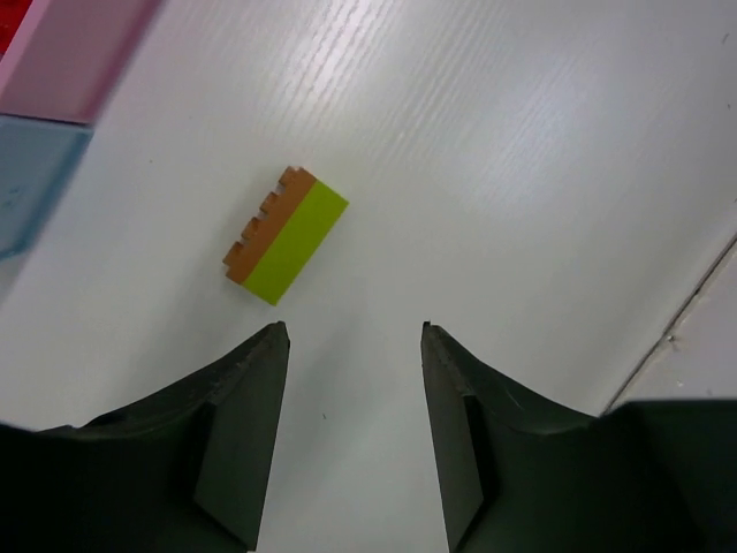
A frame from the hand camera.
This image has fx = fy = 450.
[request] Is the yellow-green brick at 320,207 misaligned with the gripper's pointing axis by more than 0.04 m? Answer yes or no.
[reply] No
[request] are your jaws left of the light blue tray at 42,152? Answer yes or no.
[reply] No
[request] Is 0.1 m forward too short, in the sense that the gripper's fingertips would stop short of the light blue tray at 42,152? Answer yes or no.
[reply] No
